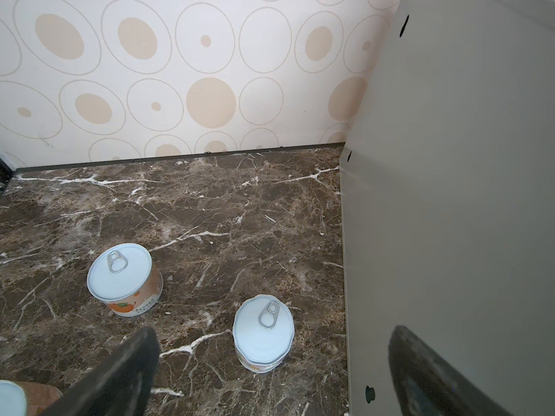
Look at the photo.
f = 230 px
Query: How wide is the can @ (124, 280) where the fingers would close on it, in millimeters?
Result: Best guess: 94 millimeters.
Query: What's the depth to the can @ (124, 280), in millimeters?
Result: The camera is 298 millimeters from the can @ (124, 280).
